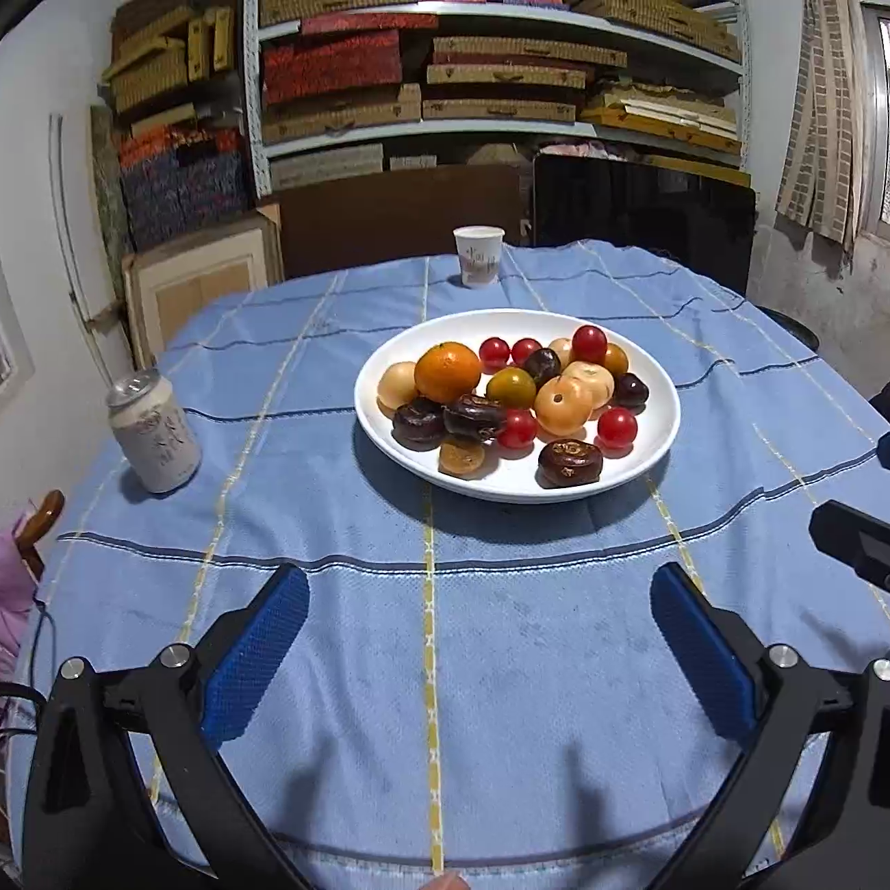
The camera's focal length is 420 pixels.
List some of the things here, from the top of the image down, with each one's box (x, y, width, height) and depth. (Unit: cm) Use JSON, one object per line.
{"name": "white paper cup", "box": [453, 225, 52, 63], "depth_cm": 53.8}
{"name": "white plate", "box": [354, 309, 327, 194], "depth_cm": 27.6}
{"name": "red cherry tomato", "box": [571, 325, 36, 39], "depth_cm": 32.5}
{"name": "red cherry tomato", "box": [479, 337, 32, 37], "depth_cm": 36.8}
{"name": "red cherry tomato", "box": [511, 338, 31, 29], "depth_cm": 36.8}
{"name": "dark brown date", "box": [522, 348, 41, 41], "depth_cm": 32.1}
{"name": "beige round fruit", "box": [562, 361, 53, 48], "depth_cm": 31.5}
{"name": "beige round fruit", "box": [377, 361, 41, 50], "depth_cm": 31.0}
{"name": "silver drink can", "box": [106, 368, 95, 126], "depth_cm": 24.5}
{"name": "beige round fruit", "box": [534, 377, 59, 59], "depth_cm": 29.4}
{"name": "dark brown date", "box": [443, 394, 63, 48], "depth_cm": 26.1}
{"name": "dark brown date", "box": [393, 396, 53, 51], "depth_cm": 29.0}
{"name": "red cherry tomato", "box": [597, 407, 41, 43], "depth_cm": 28.4}
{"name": "red cherry tomato", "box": [497, 409, 40, 41], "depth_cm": 28.4}
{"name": "dark brown date", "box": [539, 439, 64, 48], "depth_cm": 25.7}

